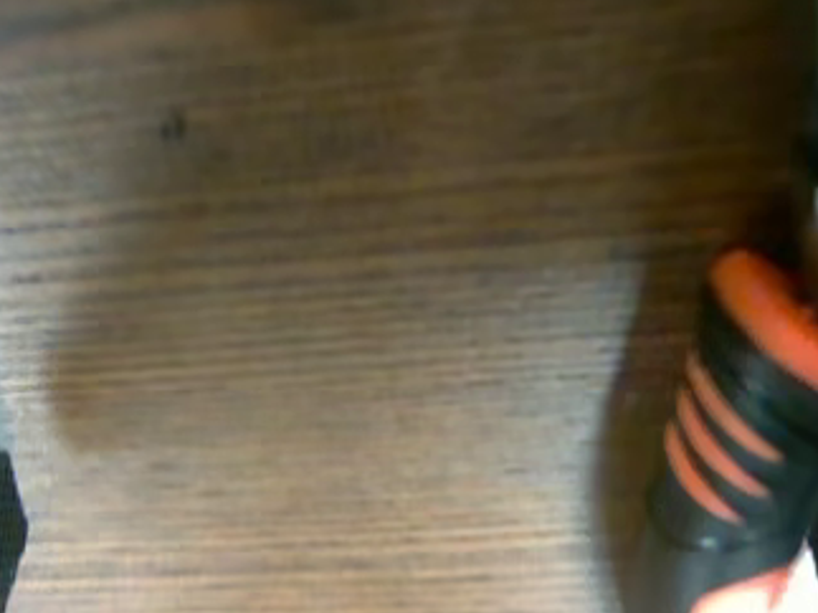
the handle near (786, 398) in-plane TCP correction ... right by 34mm; up by 23mm
